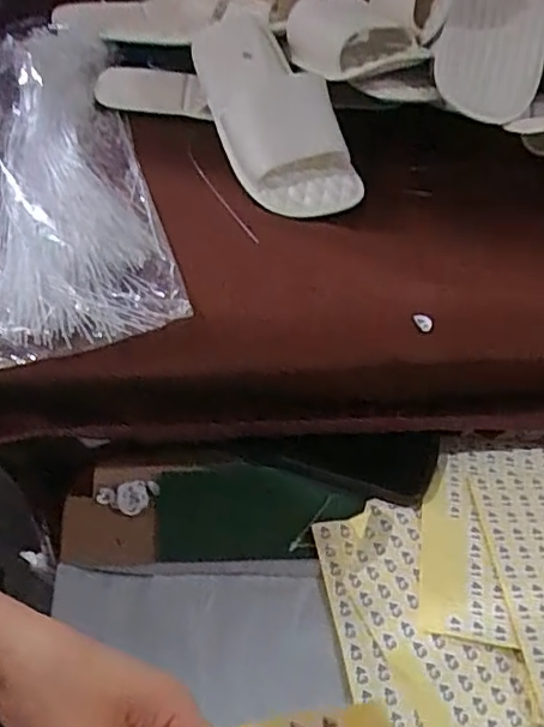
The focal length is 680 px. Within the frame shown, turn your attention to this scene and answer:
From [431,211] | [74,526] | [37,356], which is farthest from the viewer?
[431,211]

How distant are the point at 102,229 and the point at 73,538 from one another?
0.23 metres

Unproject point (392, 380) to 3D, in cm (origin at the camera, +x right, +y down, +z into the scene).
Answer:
(8.4, 1.2, 48.0)

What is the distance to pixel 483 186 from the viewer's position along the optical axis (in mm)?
642

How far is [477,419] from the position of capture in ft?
1.65

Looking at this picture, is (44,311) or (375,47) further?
(375,47)

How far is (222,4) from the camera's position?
2.436 feet

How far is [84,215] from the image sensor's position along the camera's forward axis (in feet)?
1.70

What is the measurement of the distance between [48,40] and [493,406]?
0.62 meters

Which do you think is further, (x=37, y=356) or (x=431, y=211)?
(x=431, y=211)

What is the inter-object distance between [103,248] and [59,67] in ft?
1.13

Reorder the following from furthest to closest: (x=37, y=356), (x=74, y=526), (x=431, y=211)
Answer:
(x=431, y=211)
(x=74, y=526)
(x=37, y=356)

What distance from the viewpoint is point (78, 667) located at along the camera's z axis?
280 mm

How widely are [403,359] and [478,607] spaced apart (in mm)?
172

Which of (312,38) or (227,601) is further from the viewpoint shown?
(312,38)

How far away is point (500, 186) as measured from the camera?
0.63 meters

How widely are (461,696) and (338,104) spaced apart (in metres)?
0.50

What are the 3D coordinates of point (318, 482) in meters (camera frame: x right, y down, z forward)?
(0.034, 0.089, 0.509)

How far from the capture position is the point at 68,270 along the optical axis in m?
0.47

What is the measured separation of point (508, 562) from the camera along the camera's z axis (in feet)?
1.52

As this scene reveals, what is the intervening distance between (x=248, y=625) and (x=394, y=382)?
192 millimetres

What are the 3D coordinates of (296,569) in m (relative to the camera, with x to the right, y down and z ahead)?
(0.016, 0.138, 0.457)

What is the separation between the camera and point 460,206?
24.84 inches
